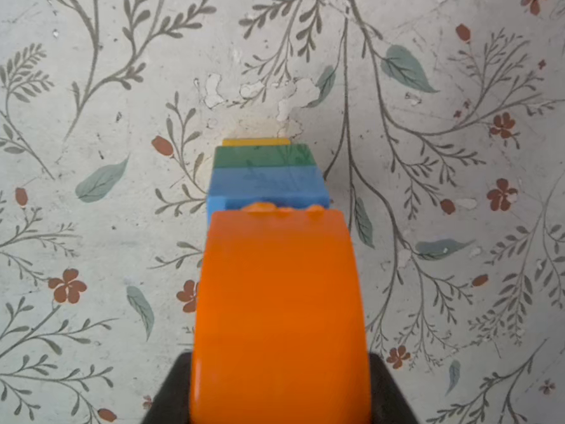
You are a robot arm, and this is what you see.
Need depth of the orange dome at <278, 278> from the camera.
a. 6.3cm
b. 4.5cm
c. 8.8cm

c.

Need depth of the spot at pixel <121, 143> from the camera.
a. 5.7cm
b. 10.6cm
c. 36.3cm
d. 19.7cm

d.

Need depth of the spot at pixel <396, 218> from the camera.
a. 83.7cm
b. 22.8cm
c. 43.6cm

b.

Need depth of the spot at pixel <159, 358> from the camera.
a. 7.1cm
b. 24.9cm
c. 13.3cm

b.

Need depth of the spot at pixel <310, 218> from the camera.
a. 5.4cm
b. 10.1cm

b.

